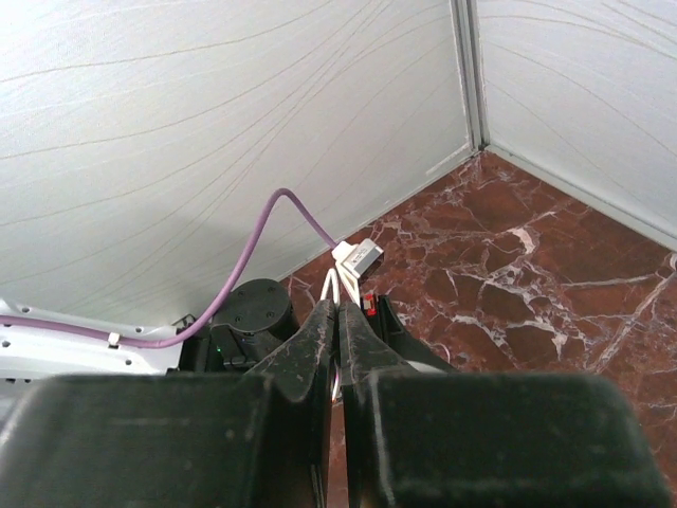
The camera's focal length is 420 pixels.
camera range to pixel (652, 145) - 561 mm
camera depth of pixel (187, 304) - 831 mm
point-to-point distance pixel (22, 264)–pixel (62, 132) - 230 mm
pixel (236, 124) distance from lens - 664 mm
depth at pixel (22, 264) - 644 mm
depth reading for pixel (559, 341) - 563 mm
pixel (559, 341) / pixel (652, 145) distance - 296 mm
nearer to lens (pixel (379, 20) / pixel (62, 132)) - pixel (62, 132)
